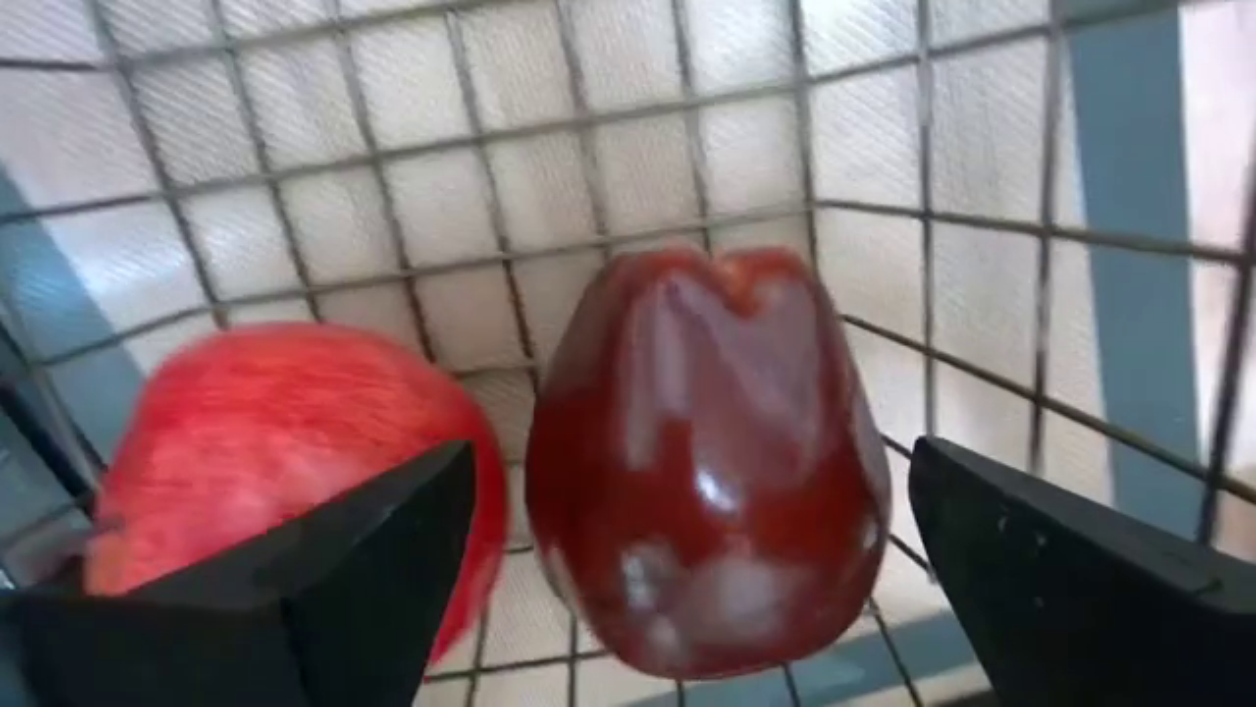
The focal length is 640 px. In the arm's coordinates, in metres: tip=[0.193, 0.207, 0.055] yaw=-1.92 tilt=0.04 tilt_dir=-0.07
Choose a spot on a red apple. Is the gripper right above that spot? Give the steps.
Red apple: at (709, 472)
Where the gripper would land: (693, 465)
Error right in the picture ≈ 0.002 m
Error up in the picture ≈ 0.003 m
Picture right, in the arm's axes = (cos(yaw), sin(yaw)) = (cos(-1.92), sin(-1.92)) = (-0.342, -0.940)
Picture up, in the arm's axes = (-sin(yaw), cos(yaw)) = (0.940, -0.342)
Move = error right × picture right + error up × picture up = 0.002 × (-0.342, -0.940) + 0.003 × (0.940, -0.342) = (0.002, -0.003) m
Target = tip + move = (0.193, 0.207) + (0.002, -0.003) = (0.195, 0.204) m
Length of the move = √(0.002² + (-0.003)²) = 0.004 m
Lined up (within 0.02 m)? 0.004 < 0.02, so yes
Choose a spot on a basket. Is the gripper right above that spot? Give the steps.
Basket: at (381, 165)
Where the gripper would land: (693, 465)
Error right in the picture ≈ -0.072 m
Error up in the picture ≈ 0.047 m
Picture right, in the arm's axes = (cos(yaw), sin(yaw)) = (cos(-1.92), sin(-1.92)) = (-0.342, -0.940)
Picture up, in the arm's axes = (-sin(yaw), cos(yaw)) = (0.940, -0.342)
Move = error right × picture right + error up × picture up = -0.072 × (-0.342, -0.940) + 0.047 × (0.940, -0.342) = (0.069, 0.052) m
Target = tip + move = (0.193, 0.207) + (0.069, 0.052) = (0.262, 0.259) m
Length of the move = √(0.069² + 0.052²) = 0.086 m
Lined up (within 0.02 m)? 0.086 ≥ 0.02, so no
